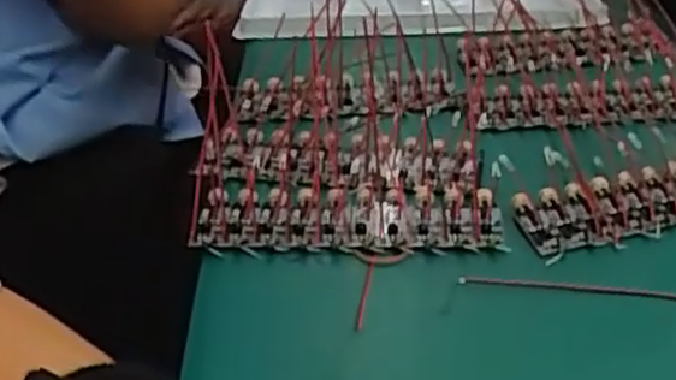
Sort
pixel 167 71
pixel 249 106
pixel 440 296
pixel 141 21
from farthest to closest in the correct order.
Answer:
pixel 167 71 > pixel 141 21 > pixel 249 106 > pixel 440 296

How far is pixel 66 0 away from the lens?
73.3 centimetres

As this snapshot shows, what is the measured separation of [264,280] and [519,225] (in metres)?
0.134

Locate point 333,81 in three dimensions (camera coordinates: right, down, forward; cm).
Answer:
(-0.2, -7.3, 60.2)

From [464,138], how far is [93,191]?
0.382 metres

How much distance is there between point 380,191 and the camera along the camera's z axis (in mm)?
480

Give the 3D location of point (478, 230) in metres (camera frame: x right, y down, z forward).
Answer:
(0.072, 0.021, 0.445)

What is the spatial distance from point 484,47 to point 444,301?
0.292 m

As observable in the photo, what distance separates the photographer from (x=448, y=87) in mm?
586

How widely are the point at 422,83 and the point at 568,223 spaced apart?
6.95 inches

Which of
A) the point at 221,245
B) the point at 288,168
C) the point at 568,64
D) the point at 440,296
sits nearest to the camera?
the point at 440,296

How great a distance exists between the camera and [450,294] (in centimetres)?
40.6

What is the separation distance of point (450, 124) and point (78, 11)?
36.4 centimetres

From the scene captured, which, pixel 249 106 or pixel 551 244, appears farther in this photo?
pixel 249 106

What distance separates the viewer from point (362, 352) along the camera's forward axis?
384 millimetres

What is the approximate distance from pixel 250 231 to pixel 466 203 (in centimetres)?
11.4

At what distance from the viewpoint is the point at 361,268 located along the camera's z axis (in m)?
0.432

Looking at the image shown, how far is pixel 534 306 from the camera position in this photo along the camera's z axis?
39.7cm

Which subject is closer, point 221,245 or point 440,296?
point 440,296

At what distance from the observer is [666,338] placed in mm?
374

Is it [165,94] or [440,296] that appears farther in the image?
[165,94]

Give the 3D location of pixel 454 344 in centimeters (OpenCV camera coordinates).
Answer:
(5.1, 6.7, 37.9)

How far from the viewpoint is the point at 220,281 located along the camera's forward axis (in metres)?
0.437
